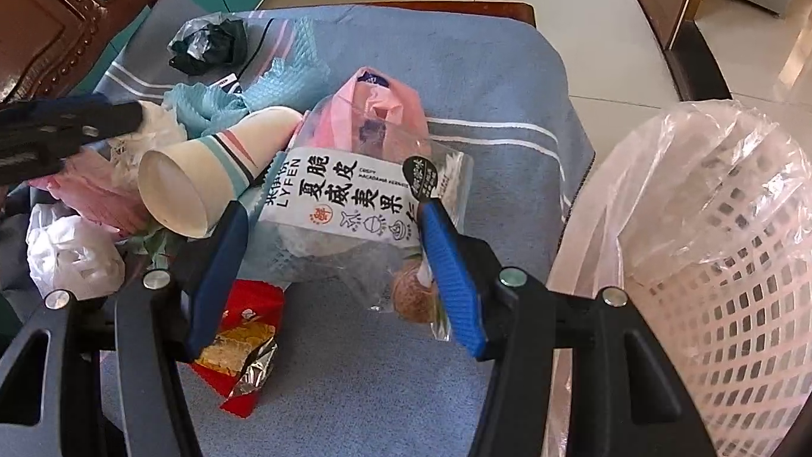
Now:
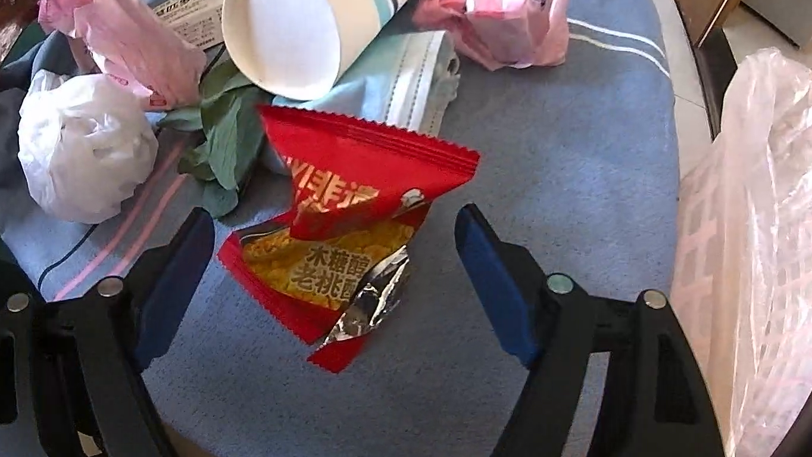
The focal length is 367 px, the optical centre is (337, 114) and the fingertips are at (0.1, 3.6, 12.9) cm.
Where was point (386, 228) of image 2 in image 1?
[257, 326]
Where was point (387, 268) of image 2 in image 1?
[264, 349]
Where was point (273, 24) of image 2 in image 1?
[169, 193]
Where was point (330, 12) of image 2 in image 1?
[195, 192]
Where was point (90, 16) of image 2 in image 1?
[62, 187]
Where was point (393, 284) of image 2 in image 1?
[270, 359]
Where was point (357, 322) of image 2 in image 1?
[249, 384]
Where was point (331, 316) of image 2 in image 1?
[233, 381]
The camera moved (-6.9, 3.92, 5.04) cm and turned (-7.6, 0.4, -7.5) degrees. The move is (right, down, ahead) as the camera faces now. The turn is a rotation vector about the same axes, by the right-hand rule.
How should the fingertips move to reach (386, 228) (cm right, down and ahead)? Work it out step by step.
In image 1: (257, 326)
Lens distortion: too large to triangulate
Depth by eye: about 11.8 cm
Right of the camera = (x - centre x) * depth / focal length = (386 - 337) * 11.8 / 367 = 1.6 cm
Down from the camera = (y - centre y) * depth / focal length = (228 - 114) * 11.8 / 367 = 3.7 cm
From the fingertips = (right, down, depth) - fingertips = (1.6, 3.7, 11.8) - (0.1, 3.6, 12.9) = (1.5, 0.1, -1.1) cm
If I closed now, would that point be between the fingertips? yes
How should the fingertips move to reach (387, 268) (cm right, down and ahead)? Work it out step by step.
In image 1: (264, 349)
Lens distortion: too large to triangulate
Depth by eye: about 11.7 cm
Right of the camera: about 1.7 cm
Down from the camera: about 5.3 cm
From the fingertips = (right, down, depth) - fingertips = (1.7, 5.3, 11.7) - (0.1, 3.6, 12.9) = (1.6, 1.7, -1.2) cm
If I closed now, would that point be between the fingertips? maybe
